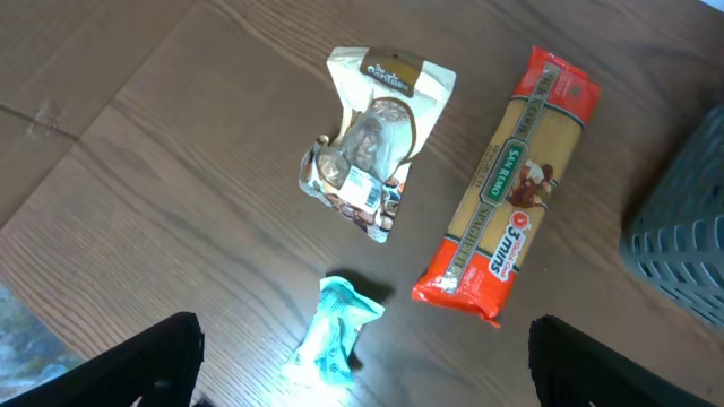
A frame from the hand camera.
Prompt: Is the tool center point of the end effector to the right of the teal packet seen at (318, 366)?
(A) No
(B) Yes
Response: (B)

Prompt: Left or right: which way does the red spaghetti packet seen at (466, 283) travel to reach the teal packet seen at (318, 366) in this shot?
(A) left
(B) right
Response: (A)

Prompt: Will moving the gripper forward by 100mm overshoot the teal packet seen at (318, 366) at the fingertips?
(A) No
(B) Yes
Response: (A)

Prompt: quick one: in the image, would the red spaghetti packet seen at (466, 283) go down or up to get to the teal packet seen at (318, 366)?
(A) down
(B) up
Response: (A)

